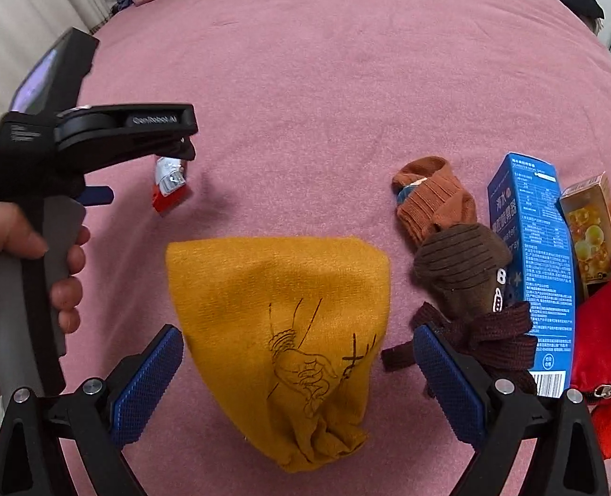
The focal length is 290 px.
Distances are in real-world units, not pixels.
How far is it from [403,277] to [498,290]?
0.07m

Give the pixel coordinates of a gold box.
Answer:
[592,235]

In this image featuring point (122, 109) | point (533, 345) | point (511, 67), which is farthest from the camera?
point (511, 67)

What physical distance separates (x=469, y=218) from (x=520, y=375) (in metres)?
0.09

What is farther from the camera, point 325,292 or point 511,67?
point 511,67

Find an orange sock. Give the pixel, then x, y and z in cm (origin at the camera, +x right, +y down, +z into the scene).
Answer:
(434, 199), at (7.8, -2.9, 16.2)

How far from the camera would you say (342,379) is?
0.455 feet

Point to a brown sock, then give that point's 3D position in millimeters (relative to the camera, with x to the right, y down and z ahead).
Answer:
(460,268), at (84, 11, 141)

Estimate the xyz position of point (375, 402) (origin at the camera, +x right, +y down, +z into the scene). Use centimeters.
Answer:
(4.4, 9.6, 15.8)

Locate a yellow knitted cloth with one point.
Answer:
(285, 343)

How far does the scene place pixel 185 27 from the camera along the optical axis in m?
0.45

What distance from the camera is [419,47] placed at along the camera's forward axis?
0.914 feet

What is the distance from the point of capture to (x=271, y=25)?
360 millimetres

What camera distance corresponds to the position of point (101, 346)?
0.665 ft

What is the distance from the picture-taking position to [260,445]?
12.1 cm

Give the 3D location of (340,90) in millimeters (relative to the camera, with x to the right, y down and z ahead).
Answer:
(37, -161, 264)

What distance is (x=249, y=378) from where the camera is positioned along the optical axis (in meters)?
0.12

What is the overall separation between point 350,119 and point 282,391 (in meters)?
0.23

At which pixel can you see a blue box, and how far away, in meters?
(535, 258), 0.129 meters

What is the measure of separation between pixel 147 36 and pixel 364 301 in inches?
30.57

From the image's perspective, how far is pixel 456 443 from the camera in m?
0.14

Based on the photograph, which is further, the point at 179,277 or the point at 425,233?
the point at 425,233
